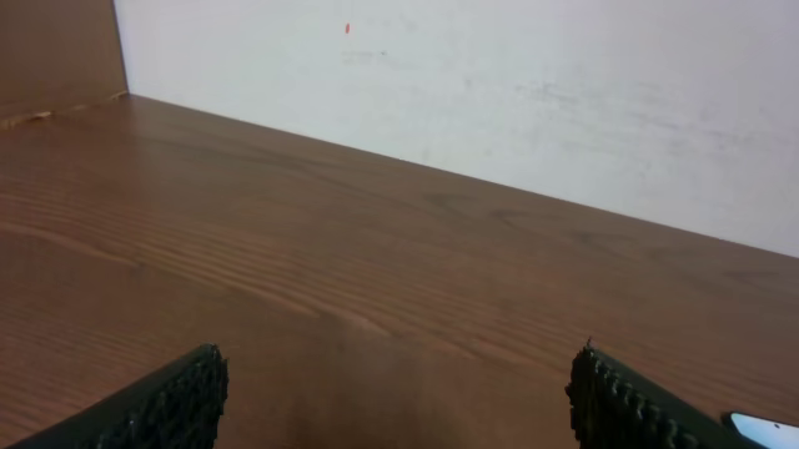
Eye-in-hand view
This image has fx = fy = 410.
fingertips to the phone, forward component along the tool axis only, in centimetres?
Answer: 13.3 cm
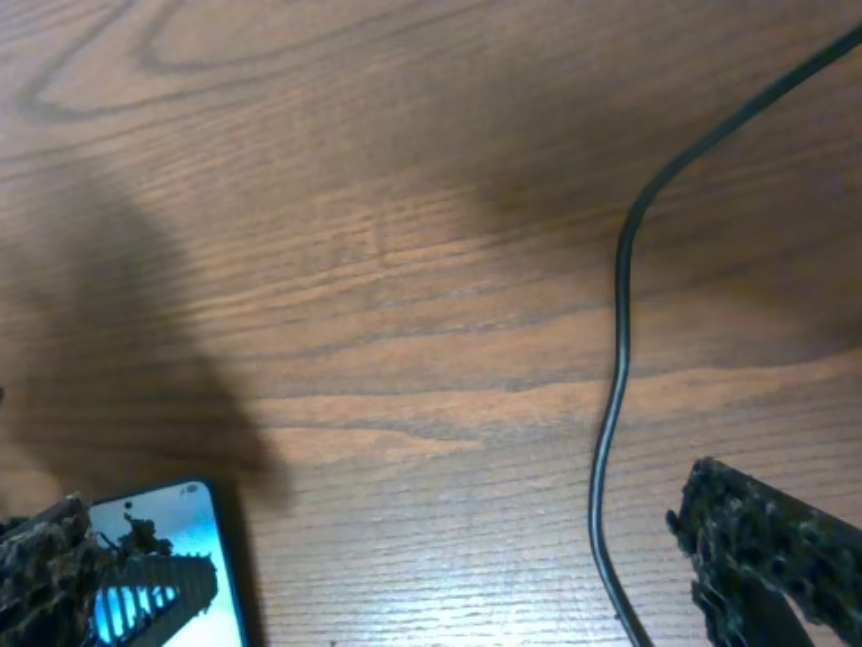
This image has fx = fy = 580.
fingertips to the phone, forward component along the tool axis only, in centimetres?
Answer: 7.7 cm
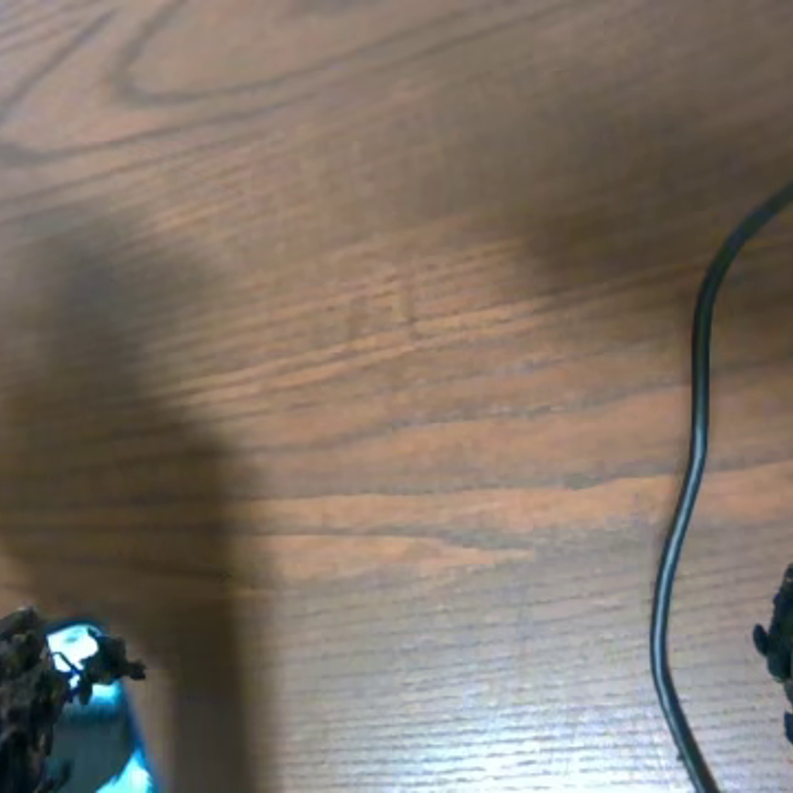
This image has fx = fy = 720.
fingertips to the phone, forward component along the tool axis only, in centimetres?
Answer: 7.1 cm
